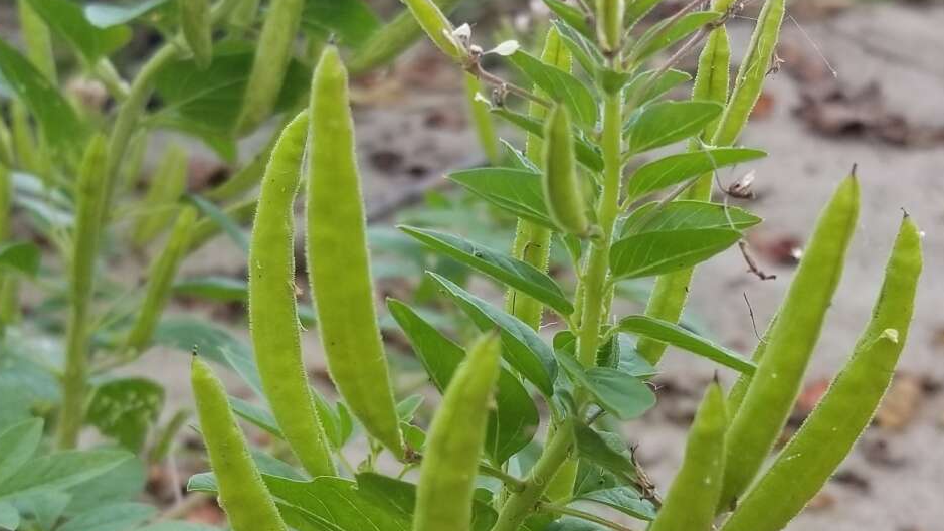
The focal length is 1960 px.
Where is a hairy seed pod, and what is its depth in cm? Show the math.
Position in the image: (345, 259)
Edge pixels: (321, 57), (374, 440)
Size in pixels = √((374 − 321)² + (440 − 57)²) = 387 px
Real size ≈ 4.7 cm
Distance from the camera = focal length × real size / size in pixels = 1960 × 4.7 / 387 = 23.8 cm
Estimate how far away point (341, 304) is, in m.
0.241
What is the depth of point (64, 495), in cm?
30.1
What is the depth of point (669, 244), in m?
0.238
